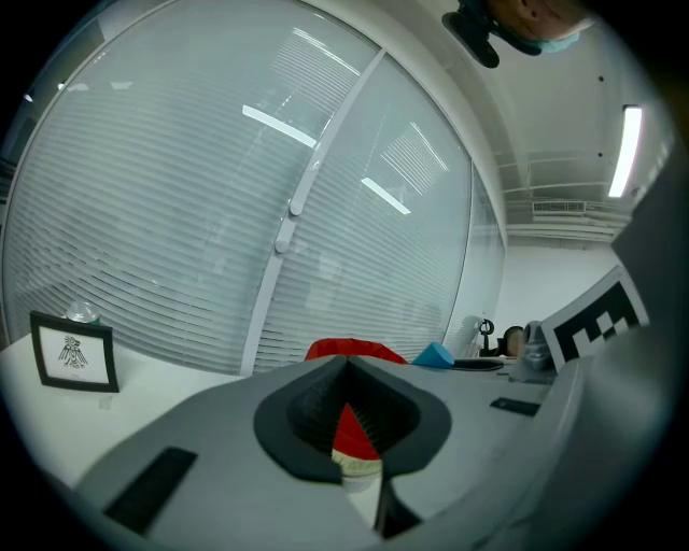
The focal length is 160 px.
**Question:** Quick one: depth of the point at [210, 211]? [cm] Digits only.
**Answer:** 27.9

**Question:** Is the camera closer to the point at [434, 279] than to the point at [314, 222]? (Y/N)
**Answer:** N

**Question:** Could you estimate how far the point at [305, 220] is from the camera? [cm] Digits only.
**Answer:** 39.2

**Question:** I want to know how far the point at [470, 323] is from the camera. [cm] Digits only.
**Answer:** 124.7

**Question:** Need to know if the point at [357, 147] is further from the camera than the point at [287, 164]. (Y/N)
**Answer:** Y

